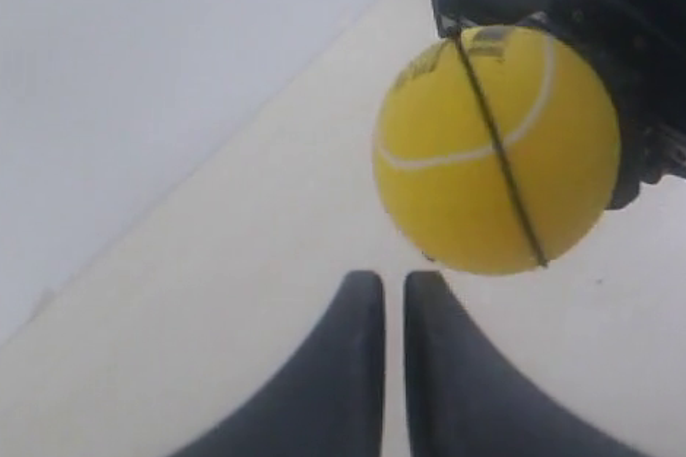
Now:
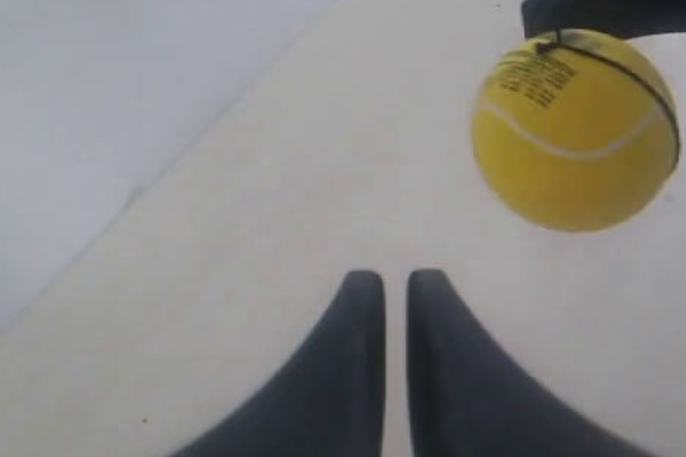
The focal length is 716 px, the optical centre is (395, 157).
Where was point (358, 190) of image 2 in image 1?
[288, 289]
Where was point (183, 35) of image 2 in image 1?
[108, 135]
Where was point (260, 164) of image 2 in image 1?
[188, 266]
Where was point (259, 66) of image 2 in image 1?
[194, 164]
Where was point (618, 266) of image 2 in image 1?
[557, 359]
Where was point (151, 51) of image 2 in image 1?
[71, 152]
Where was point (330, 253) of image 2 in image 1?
[254, 359]
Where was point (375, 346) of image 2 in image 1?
on the gripper
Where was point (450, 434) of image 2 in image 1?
on the gripper
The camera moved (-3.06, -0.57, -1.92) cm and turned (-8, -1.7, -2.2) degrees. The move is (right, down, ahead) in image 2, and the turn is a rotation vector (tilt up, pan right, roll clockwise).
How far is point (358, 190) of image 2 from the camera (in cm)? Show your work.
In image 1: (288, 289)
Lens distortion: small
With the camera's turn undone = (288, 289) rotated by (8, 1.7, 2.2) degrees = (308, 184)
Disparity in x = 308 − 358 = -50 px
Pixels from centre = 308 − 395 = -87 px
Depth = (focal length × move right − pixels from centre × move ahead) ÷ disparity = (716 × (-3.06) − (-87) × (-1.92)) ÷ (-50) = (-2190.96 − 167.04) ÷ (-50) = -2358 ÷ (-50) = 47.2 cm
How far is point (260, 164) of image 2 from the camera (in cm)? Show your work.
In image 1: (188, 266)
Lens distortion: small
With the camera's turn undone = (188, 266) rotated by (8, 1.7, 2.2) degrees = (211, 157)
Disparity in x = 211 − 260 = -49 px
Pixels from centre = 211 − 395 = -184 px
Depth = (focal length × move right − pixels from centre × move ahead) ÷ disparity = (716 × (-3.06) − (-184) × (-1.92)) ÷ (-49) = (-2190.96 − 353.28) ÷ (-49) = -2544.24 ÷ (-49) = 51.9 cm
